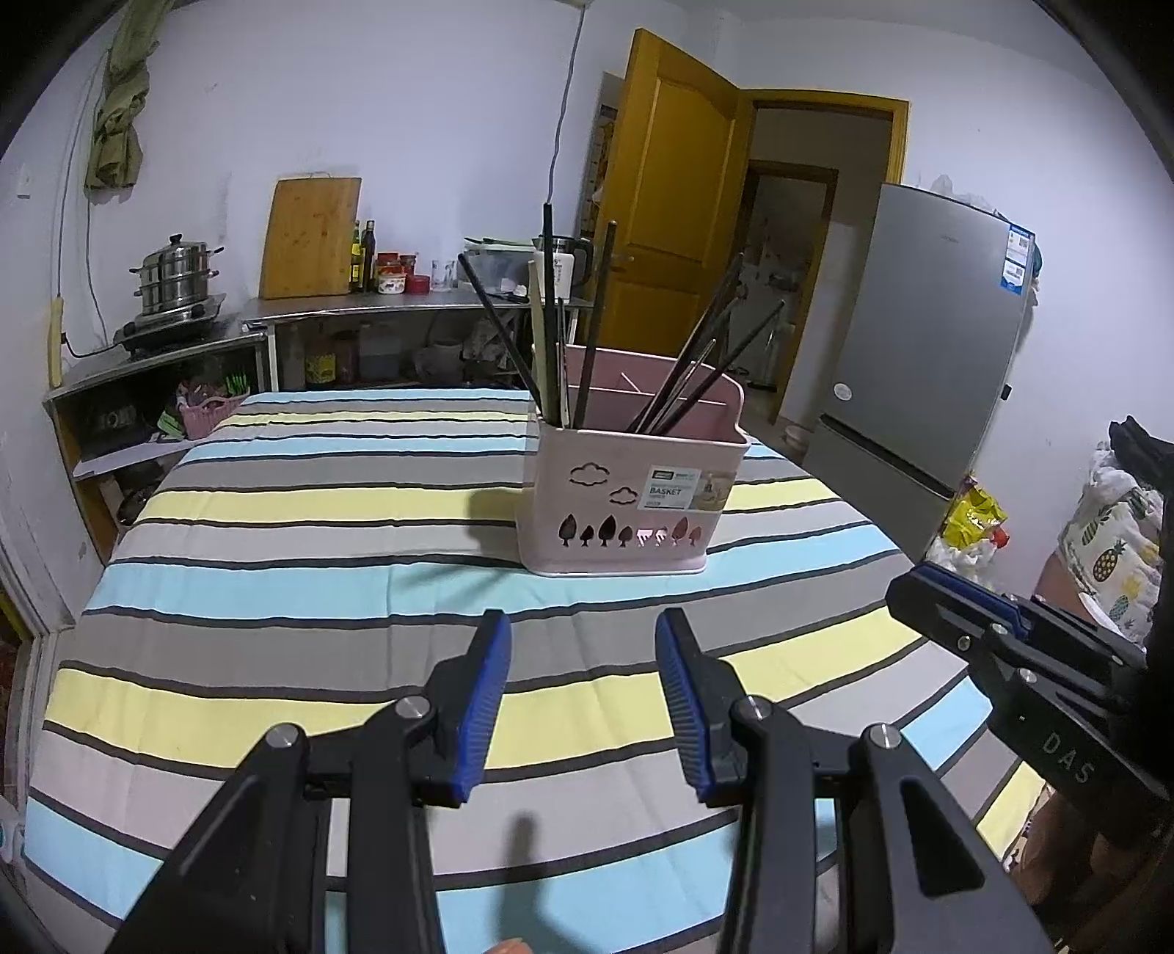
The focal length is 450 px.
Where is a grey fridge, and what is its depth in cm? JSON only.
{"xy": [919, 379], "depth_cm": 92.4}
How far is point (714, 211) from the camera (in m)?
1.702
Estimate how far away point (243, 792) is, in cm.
4.8
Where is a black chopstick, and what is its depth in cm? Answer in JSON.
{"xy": [577, 422], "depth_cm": 26.4}
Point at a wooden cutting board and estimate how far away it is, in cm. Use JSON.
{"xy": [312, 213], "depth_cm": 107.8}
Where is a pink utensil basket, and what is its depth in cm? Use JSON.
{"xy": [609, 501], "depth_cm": 29.5}
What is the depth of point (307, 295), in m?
1.201
